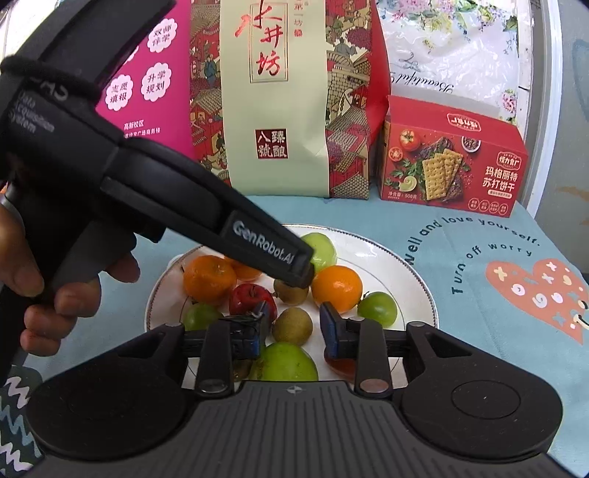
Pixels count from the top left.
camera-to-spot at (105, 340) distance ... 161 mm
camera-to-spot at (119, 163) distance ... 62 mm
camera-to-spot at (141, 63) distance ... 355 mm
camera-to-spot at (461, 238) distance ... 285 mm
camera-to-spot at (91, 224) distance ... 85 mm
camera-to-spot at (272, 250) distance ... 91 mm
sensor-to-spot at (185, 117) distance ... 369 mm
